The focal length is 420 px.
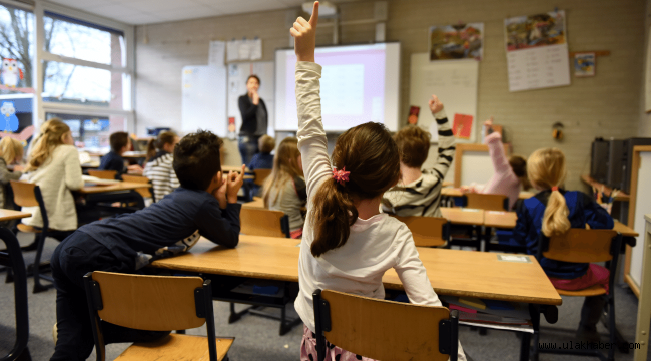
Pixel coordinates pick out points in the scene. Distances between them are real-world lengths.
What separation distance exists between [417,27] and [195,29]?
12.2ft

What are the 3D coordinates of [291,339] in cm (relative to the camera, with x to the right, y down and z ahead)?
(-18, 86, 227)

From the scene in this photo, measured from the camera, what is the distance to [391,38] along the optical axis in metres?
5.77

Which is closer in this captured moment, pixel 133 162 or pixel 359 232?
pixel 359 232

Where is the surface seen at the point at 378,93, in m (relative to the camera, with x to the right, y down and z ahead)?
(0.72, -1.18, 5.73)

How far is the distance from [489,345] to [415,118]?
384cm

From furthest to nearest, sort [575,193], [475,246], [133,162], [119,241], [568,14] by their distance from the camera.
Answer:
[133,162] → [568,14] → [475,246] → [575,193] → [119,241]

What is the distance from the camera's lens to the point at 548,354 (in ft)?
6.97

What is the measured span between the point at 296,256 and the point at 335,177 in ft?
2.14

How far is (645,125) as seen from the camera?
14.6 feet

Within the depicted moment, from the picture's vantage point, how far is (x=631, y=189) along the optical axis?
118 inches

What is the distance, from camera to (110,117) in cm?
742

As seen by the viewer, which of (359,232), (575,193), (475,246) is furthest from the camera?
(475,246)

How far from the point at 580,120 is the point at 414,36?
2315 mm

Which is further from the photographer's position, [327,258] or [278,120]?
[278,120]

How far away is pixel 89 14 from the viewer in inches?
270

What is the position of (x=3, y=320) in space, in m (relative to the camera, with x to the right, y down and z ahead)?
(-1.89, 0.82, 2.46)

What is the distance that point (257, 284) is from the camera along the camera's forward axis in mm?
1587

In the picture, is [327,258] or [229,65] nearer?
[327,258]

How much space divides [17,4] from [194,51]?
244 centimetres

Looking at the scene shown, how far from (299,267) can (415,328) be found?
1.24 feet

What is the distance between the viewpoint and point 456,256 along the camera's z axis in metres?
1.57

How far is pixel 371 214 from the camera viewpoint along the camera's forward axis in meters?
1.08
